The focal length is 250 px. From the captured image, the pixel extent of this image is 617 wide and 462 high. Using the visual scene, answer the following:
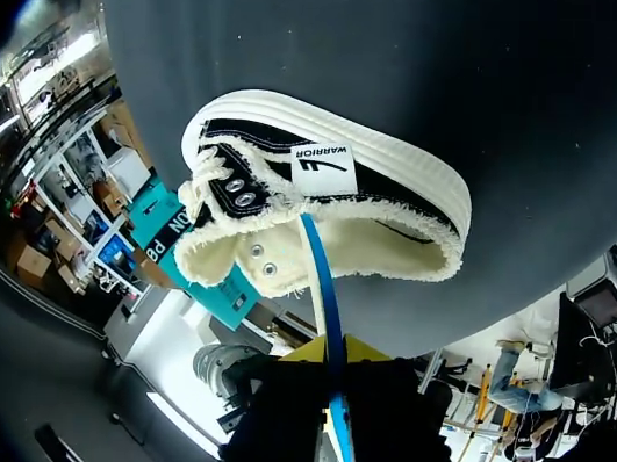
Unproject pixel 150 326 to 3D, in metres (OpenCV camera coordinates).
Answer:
(-2.442, 1.398, 2.942)

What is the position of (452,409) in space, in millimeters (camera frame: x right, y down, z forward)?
(1871, 2384, 2184)

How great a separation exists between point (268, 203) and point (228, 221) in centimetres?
2.1

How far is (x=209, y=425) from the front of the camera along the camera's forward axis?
2.328 meters

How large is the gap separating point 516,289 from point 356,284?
8.21 inches

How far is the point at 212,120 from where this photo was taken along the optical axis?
0.565 feet

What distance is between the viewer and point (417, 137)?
0.434 feet

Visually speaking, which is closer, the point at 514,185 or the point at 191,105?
the point at 514,185

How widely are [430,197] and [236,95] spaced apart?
165 millimetres

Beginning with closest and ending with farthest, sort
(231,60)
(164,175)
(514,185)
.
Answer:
(514,185) < (231,60) < (164,175)

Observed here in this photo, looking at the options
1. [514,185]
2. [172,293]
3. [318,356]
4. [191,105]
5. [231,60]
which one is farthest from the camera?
[172,293]

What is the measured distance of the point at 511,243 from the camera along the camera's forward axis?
13.3cm

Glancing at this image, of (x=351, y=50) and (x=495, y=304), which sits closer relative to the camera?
(x=351, y=50)

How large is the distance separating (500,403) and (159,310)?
4.175m

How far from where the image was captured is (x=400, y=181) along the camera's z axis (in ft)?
0.401

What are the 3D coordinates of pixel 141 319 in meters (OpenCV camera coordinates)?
(-2.565, 1.281, 2.880)

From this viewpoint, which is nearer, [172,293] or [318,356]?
[318,356]

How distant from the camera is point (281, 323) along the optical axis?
132.4 centimetres

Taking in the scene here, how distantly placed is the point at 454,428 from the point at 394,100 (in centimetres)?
317.0

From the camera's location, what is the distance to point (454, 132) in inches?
4.50

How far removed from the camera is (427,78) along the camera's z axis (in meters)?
0.102

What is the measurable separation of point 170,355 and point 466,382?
4.206 m

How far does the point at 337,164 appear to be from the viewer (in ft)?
0.419
